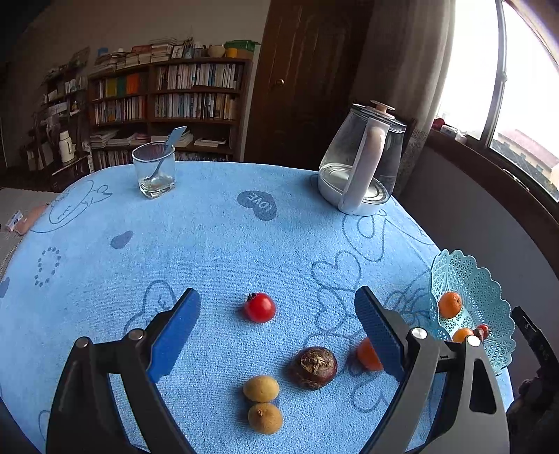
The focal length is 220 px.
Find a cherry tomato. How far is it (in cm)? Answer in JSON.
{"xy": [259, 307], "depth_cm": 18.7}
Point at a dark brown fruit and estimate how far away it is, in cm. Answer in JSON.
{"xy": [313, 367], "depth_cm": 14.8}
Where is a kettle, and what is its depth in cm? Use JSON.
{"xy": [363, 161], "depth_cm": 26.6}
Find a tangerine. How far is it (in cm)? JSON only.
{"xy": [366, 354], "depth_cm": 16.2}
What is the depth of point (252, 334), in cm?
18.4
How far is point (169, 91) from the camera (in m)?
1.317
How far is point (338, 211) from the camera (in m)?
0.375
